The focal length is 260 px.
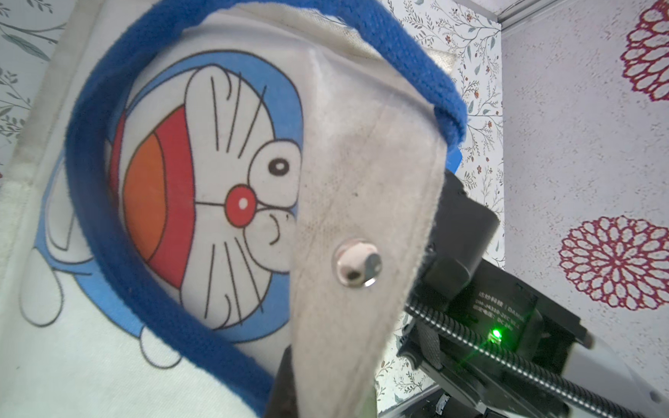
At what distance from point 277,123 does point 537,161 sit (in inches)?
28.44

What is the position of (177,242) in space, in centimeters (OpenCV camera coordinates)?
(-7.7, 1.5, 11.9)

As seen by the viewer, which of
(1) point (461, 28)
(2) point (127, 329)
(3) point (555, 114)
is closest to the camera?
(2) point (127, 329)

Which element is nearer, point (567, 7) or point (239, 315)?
point (239, 315)

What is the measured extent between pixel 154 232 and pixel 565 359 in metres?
0.235

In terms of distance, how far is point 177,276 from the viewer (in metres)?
0.118

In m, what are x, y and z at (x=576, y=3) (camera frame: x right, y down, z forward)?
(0.500, -0.399, 0.585)

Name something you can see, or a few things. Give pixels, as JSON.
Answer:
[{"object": "snap stud", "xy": [358, 261]}]

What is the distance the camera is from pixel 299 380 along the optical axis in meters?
0.071

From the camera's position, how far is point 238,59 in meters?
0.120

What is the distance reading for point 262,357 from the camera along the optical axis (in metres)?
0.113

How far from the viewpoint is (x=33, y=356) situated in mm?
107

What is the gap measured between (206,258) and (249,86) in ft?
0.263

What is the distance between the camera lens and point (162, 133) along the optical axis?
12.1cm

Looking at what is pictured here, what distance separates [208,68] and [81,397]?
16.0 cm

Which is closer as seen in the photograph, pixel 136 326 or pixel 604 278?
pixel 136 326

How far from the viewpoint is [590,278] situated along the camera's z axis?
1.911 ft

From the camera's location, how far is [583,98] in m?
0.582
